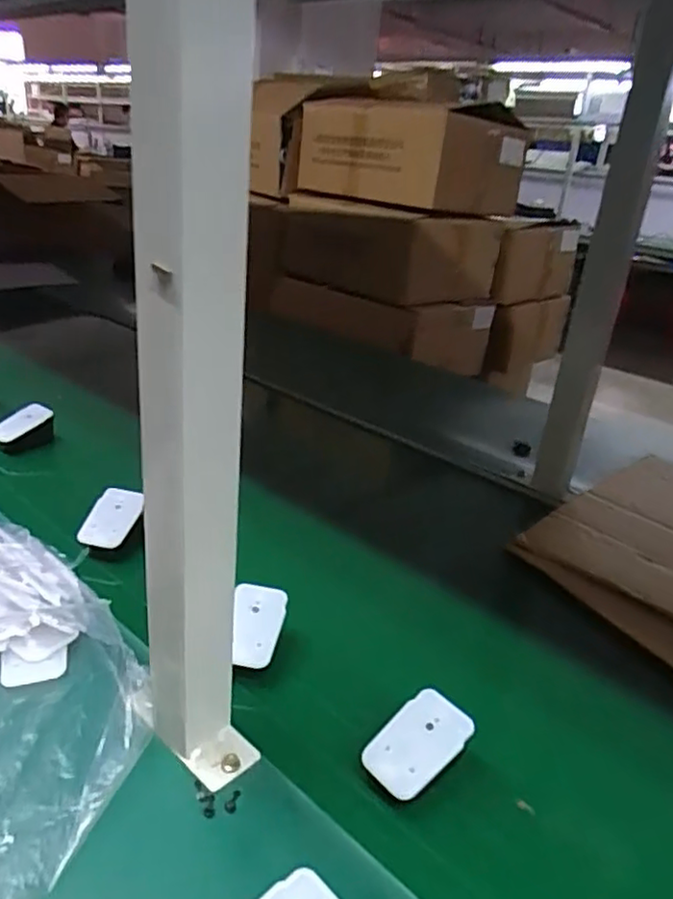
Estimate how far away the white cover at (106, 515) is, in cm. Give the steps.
Edges: (130, 490), (93, 548)
Actual size ~ 6.6 cm
Size in the image = sqrt((130 - 93)**2 + (548 - 490)**2) = 69 px
Focal length ~ 640 px
Depth = focal length * actual size / size in the image = 640 * 6.6 / 69 = 61.2 cm
